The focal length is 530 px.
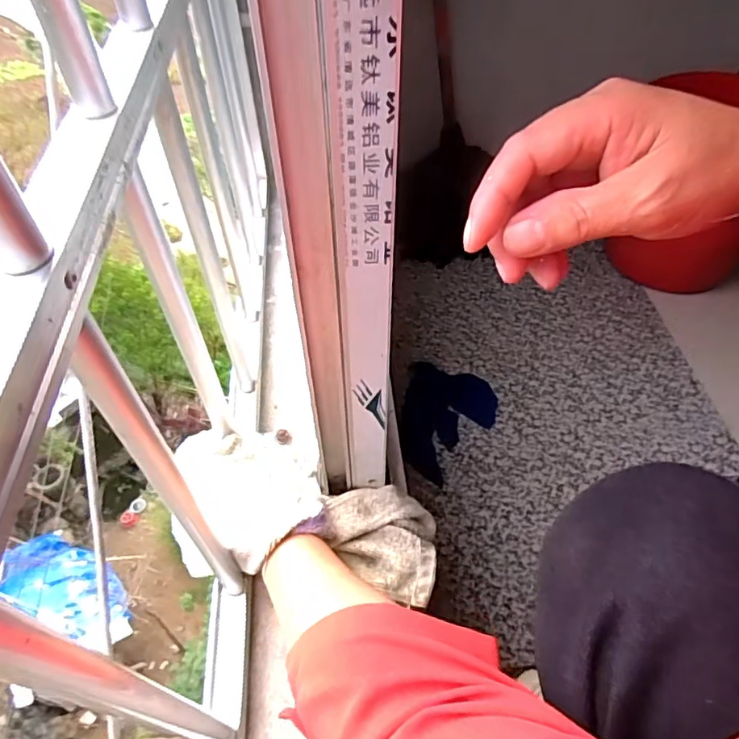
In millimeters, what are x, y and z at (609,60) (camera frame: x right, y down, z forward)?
(603, -776, 1339)

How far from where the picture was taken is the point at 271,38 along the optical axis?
21.7 centimetres

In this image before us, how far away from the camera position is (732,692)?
208mm

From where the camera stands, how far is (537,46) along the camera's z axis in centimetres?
126.2

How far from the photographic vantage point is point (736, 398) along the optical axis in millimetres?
1032

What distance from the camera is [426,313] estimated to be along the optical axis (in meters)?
1.170

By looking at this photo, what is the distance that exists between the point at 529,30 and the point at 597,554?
4.410 ft

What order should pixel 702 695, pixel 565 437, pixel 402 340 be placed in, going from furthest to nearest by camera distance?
1. pixel 402 340
2. pixel 565 437
3. pixel 702 695

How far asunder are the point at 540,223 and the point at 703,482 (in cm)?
15.4

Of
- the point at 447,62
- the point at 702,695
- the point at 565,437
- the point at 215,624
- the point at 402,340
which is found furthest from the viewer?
the point at 447,62

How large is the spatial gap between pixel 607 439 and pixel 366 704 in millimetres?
842

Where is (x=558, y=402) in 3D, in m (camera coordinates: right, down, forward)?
(0.363, 0.063, 1.022)

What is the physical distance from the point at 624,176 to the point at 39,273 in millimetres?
224

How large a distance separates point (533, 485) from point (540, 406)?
0.574 feet

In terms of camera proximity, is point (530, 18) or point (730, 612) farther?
point (530, 18)

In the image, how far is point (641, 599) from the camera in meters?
0.228

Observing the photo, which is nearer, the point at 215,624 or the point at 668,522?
the point at 668,522

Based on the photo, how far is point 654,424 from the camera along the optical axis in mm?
985

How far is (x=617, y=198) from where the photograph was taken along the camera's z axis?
20.9 centimetres

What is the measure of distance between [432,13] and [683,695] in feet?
4.223

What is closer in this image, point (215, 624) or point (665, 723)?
point (665, 723)

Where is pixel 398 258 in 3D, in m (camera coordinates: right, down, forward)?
(0.068, -0.265, 1.273)

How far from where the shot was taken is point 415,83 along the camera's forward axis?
125.0 cm
